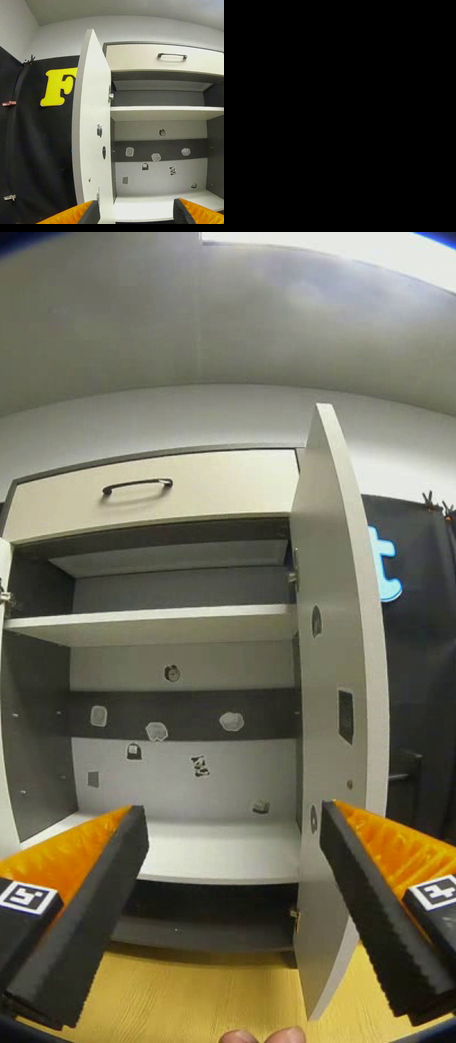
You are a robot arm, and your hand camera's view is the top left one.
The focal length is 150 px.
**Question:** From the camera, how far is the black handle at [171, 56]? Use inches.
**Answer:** 20.8 inches

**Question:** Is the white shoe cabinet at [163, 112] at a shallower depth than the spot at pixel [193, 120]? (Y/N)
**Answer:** Y

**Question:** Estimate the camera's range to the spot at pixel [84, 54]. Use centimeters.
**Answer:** 28.4 centimeters

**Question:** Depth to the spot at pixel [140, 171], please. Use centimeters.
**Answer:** 74.4 centimeters

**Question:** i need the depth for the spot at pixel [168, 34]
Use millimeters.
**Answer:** 1076 millimeters

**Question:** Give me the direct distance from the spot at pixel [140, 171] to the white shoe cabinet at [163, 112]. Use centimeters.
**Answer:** 41.1 centimeters

